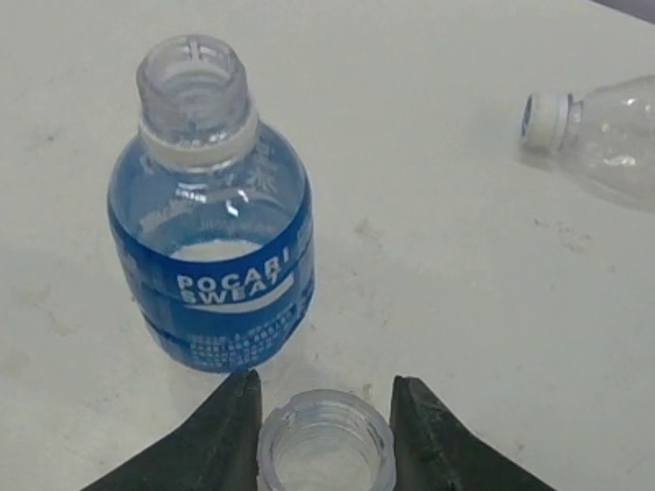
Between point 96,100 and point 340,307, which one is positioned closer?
point 340,307

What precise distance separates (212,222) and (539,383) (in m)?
0.23

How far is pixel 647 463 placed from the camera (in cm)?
34.5

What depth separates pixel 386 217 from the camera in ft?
1.35

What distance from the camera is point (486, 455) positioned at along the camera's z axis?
0.10m

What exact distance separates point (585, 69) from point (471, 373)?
242 mm

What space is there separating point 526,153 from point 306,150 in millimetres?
136

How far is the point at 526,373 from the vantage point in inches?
14.45

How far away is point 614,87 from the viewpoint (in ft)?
1.35

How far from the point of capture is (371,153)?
43.6 centimetres

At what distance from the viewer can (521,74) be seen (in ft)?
1.57

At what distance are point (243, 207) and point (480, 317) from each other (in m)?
0.22

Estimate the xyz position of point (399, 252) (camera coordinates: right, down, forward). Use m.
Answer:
(0.041, 0.004, 0.400)

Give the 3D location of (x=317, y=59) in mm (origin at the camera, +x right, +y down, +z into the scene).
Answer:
(-6, -120, 473)

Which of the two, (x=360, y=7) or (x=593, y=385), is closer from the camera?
(x=593, y=385)

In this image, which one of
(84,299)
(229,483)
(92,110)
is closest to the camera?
(229,483)

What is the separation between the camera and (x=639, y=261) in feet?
1.34

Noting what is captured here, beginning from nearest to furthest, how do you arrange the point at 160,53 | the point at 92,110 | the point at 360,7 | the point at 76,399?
the point at 160,53, the point at 76,399, the point at 92,110, the point at 360,7

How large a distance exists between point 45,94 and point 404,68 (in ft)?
0.74

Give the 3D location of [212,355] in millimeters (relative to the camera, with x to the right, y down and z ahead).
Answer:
(-38, 37, 239)

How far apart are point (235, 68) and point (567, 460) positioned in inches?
10.35

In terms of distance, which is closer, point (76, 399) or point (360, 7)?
point (76, 399)

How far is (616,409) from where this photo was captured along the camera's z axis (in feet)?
1.18
